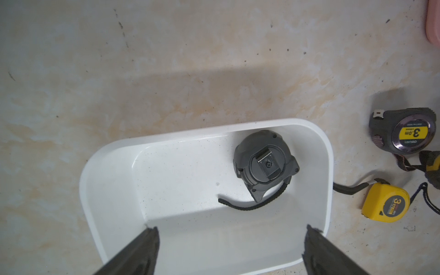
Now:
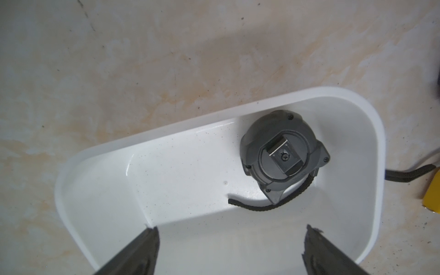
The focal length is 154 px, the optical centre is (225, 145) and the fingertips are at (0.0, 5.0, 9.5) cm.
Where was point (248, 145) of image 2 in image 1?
[242, 153]
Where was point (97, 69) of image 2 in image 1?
[123, 76]
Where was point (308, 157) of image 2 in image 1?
[284, 166]
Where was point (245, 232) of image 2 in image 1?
[231, 230]
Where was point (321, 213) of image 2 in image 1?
[292, 215]
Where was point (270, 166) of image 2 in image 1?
[257, 171]
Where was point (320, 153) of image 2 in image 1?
[293, 164]
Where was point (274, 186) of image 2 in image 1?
[258, 187]
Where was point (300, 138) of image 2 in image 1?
[280, 151]
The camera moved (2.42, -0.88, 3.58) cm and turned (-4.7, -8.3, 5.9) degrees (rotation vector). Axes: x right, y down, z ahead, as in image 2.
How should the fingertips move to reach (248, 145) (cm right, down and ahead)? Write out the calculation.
Same point in image 1: (242, 153)
Lens distortion: small
Corrected for the turn = (242, 153) rotated by (4.7, 8.3, -5.9) degrees = (265, 137)
Shift in x = 265 − 248 = 17 px
Pixels from centre = 265 − 225 = 40 px
Depth = (focal length × move right − pixels from centre × move ahead) ÷ shift = (154 × 2.42 − 40 × 3.58) ÷ 17 = (372.68 − 143.2) ÷ 17 = 229.48 ÷ 17 = 13.5 cm
Right of the camera = (x − centre x) × depth ÷ focal length = (248 − 225) × 13.5 ÷ 154 = 2.0 cm
Down from the camera = (y − centre y) × depth ÷ focal length = (145 − 145) × 13.5 ÷ 154 = 0.0 cm
From the fingertips = (right, down, depth) − fingertips = (2.0, 0.0, 13.5) − (0.0, 5.0, 9.5) = (2.0, -5.0, 4.0) cm
Is that point where the fingertips would close? no
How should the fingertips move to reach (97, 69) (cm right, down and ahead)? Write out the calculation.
Same point in image 1: (123, 76)
Lens distortion: small
Corrected for the turn = (123, 76) rotated by (4.7, 8.3, -5.9) degrees = (143, 76)
Shift in x = 143 − 97 = 46 px
Pixels from centre = 143 − 225 = -82 px
Depth = (focal length × move right − pixels from centre × move ahead) ÷ shift = (154 × 2.42 − (-82) × 3.58) ÷ 46 = (372.68 − (-293.56)) ÷ 46 = 666.24 ÷ 46 = 14.5 cm
Right of the camera ≈ -12.1 cm
Down from the camera ≈ -6.8 cm
From the fingertips = (right, down, depth) − fingertips = (-12.1, -6.8, 14.5) − (0.0, 5.0, 9.5) = (-12.1, -11.8, 5.0) cm
Is that point where the fingertips would close? no
